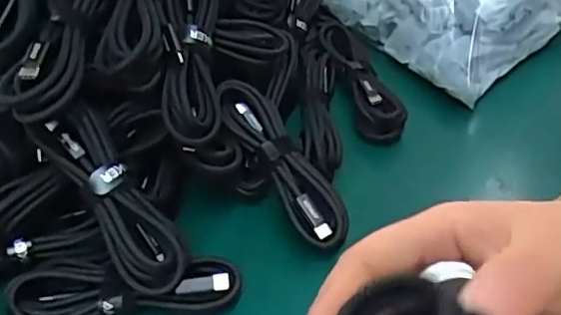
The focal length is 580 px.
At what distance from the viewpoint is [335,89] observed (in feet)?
1.335

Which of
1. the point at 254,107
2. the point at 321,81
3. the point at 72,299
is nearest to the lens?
the point at 72,299

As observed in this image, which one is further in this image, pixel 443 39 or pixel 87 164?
pixel 443 39

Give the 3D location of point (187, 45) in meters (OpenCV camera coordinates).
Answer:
(-0.051, -0.061, 0.319)

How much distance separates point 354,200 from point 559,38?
20.1 cm

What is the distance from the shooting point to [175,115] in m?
0.303

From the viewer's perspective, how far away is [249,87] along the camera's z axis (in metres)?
0.346

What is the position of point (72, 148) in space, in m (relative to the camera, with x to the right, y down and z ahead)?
(-0.104, -0.005, 0.292)

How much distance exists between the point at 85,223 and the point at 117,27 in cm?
10.5

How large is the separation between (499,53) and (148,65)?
0.252 meters

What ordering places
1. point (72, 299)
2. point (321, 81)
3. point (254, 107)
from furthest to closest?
point (321, 81) > point (254, 107) > point (72, 299)

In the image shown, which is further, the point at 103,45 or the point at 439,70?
the point at 439,70

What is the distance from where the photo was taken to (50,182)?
293 millimetres

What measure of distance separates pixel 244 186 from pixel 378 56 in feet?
0.540

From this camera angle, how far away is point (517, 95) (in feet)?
1.479

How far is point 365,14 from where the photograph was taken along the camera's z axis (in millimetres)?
447

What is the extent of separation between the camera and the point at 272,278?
314 millimetres

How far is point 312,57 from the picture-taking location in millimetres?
408

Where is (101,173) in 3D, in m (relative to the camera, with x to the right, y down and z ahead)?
(-0.089, 0.008, 0.289)

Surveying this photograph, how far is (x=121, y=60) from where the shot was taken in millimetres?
290

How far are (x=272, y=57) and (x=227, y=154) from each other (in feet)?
0.238

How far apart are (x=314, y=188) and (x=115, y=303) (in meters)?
0.120

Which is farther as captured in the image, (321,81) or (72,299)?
(321,81)
